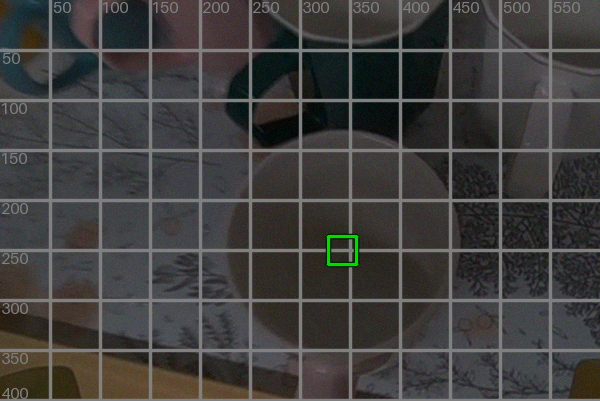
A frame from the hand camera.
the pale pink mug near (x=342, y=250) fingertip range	0.21 m
